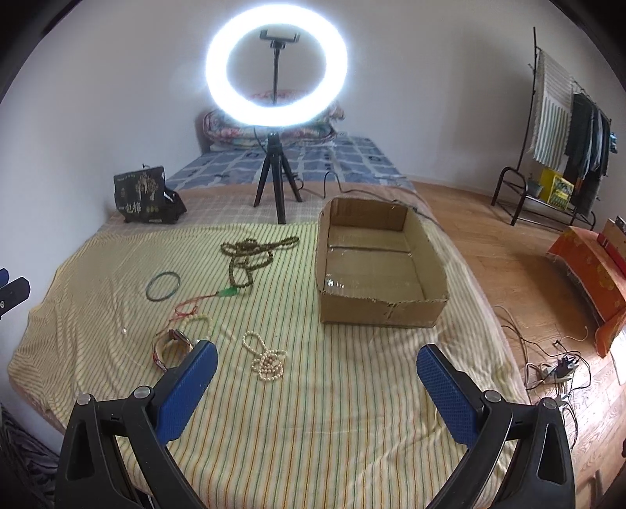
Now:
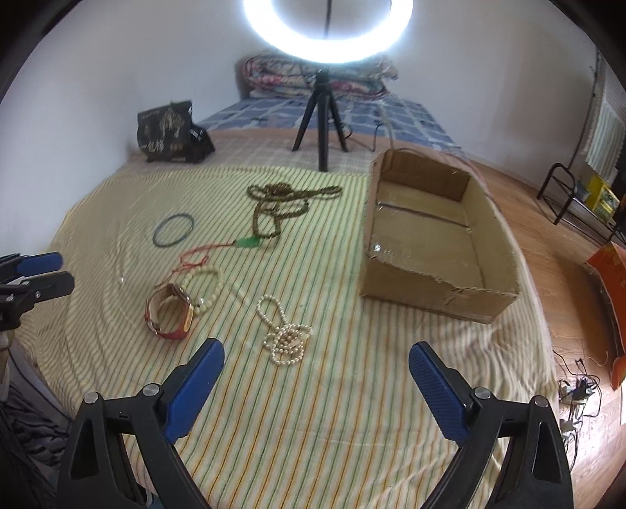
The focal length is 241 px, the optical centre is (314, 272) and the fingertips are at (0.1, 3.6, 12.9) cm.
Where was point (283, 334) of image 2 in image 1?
[265, 358]
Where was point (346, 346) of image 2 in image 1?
[315, 361]
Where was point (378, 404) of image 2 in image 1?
[346, 400]
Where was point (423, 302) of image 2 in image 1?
[371, 319]
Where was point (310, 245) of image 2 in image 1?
[277, 289]
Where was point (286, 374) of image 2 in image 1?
[272, 387]
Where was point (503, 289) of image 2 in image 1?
[433, 298]
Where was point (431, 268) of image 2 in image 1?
[376, 292]
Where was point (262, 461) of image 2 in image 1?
[264, 455]
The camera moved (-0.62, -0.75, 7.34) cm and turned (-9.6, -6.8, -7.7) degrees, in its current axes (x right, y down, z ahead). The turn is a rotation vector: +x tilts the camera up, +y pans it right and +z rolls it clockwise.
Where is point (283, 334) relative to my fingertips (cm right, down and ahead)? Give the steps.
Same point in image 1: (265, 358)
Lens distortion: too large to triangulate
Depth by eye ≈ 21.7 cm
Right of the camera ≈ -2.9 cm
Down from the camera ≈ 5.7 cm
Offset = (right, down, depth) - fingertips = (-2.9, 5.7, 21.7) - (0.1, 3.6, 12.9) = (-3.0, 2.1, 8.8) cm
Between the fingers? no
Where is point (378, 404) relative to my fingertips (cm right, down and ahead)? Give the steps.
Same point in image 1: (346, 400)
Lens distortion: noticeable, but triangulation still works here
Corrected for the turn = (346, 400) rotated by (9.6, 6.8, 7.7) degrees = (358, 359)
Shift in y = 359 - 404 = -45 px
Pixels from centre = 359 - 272 = 87 px
Depth = (focal length * move down - pixels from centre * move ahead) / shift = (241 * (-0.75) - 87 * 7.34) / (-45) = (-180.75 - 638.58) / (-45) = -819.33 / (-45) = 18.2 cm
Right of the camera ≈ 5.5 cm
Down from the camera ≈ 11.5 cm
Offset = (right, down, depth) - fingertips = (5.5, 11.5, 18.2) - (0.1, 3.6, 12.9) = (5.4, 7.9, 5.3) cm
Between the fingers? no
